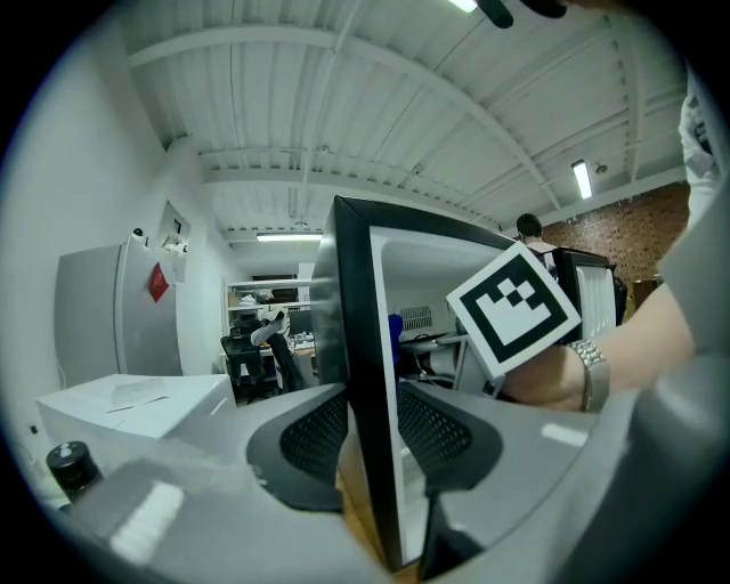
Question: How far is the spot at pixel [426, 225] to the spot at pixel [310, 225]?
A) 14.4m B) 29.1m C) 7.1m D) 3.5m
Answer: D) 3.5m

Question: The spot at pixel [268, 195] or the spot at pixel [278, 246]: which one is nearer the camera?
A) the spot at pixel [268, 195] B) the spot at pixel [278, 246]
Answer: A) the spot at pixel [268, 195]

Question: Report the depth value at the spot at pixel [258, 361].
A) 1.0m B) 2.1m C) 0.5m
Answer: B) 2.1m

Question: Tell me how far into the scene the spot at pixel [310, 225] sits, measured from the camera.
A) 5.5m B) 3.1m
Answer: B) 3.1m

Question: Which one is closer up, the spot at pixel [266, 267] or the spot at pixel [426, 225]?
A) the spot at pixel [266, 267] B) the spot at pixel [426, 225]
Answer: B) the spot at pixel [426, 225]

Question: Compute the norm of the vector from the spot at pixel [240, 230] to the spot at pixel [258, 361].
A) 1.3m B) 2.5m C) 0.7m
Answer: B) 2.5m

